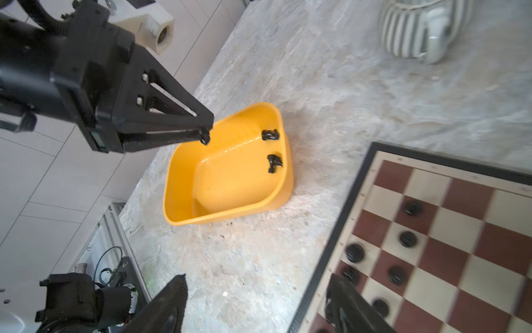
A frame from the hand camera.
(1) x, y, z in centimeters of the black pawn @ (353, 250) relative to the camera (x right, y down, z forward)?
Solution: 11.1, 7.5, 21.2
